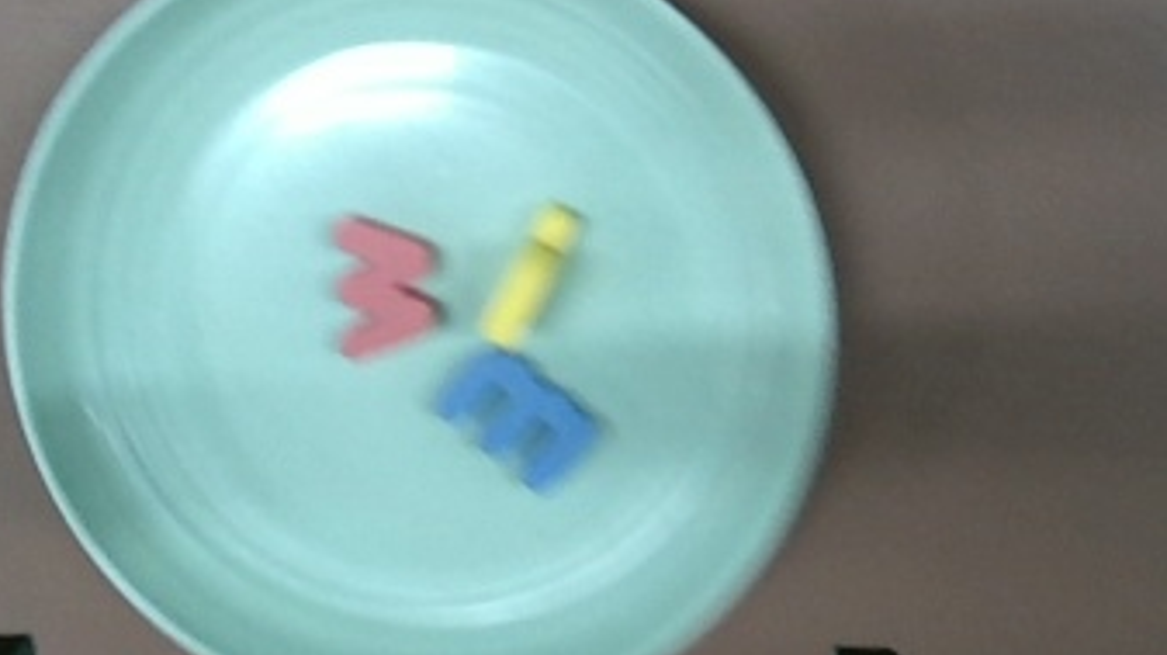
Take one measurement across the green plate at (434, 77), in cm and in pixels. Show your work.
Real size ≈ 20.0 cm
Opposite edges: (5, 320), (832, 320)
Apparent size = 832 − 5 = 827 px
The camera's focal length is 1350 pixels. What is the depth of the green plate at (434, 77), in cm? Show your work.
Distance from the camera = focal length × real size ÷ apparent size = 1350 × 20.0 ÷ 827 = 32.6 cm
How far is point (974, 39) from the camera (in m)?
0.322
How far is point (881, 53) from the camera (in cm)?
32.5
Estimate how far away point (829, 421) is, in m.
0.340
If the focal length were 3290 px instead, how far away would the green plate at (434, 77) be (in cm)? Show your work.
Distance from the camera = focal length × real size ÷ apparent size = 3290 × 20.0 ÷ 827 = 79.6 cm
